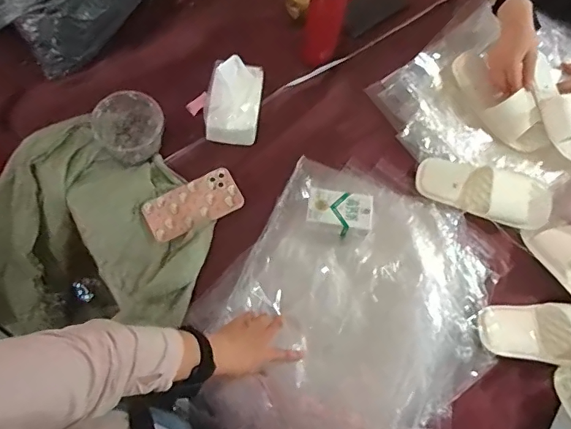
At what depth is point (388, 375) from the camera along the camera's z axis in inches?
27.30

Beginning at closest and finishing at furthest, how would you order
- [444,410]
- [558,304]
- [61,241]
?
1. [444,410]
2. [558,304]
3. [61,241]

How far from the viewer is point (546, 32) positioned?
3.156 ft

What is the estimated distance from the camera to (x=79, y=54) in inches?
32.95

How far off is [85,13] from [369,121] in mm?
523

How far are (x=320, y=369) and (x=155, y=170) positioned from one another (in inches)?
16.80

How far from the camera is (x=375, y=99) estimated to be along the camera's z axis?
2.957 ft

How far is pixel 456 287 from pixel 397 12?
1.857 feet

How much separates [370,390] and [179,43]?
0.692m

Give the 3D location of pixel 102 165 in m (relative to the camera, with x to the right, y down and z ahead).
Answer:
(-0.315, -0.085, 0.812)

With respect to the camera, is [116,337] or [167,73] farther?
[167,73]

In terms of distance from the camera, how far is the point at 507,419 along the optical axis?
70.7 cm

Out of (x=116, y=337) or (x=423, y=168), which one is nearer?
(x=116, y=337)

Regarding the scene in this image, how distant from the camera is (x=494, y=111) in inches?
33.49

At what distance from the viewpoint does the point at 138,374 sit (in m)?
0.462

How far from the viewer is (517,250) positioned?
790 millimetres

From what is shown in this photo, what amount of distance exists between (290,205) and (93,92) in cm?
40.5

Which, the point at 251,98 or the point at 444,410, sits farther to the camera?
the point at 251,98

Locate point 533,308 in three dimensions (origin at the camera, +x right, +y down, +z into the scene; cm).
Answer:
(40.9, 15.5, 77.8)

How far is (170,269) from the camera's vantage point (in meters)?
0.733

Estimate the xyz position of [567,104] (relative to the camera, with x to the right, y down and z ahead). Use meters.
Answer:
(0.508, -0.198, 0.849)

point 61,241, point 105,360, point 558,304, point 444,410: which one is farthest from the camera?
point 61,241

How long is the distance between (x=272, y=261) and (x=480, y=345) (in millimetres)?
354
